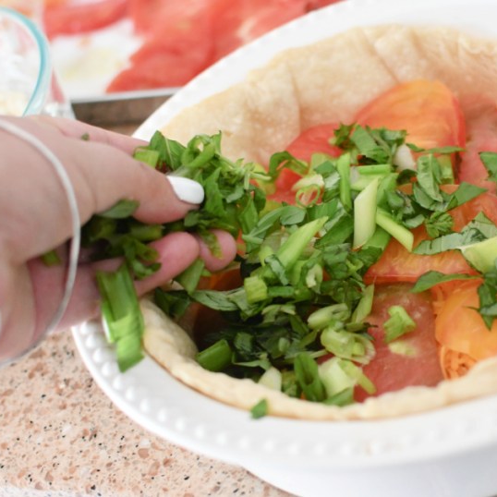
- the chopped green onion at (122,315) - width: 1.4 centimeters.
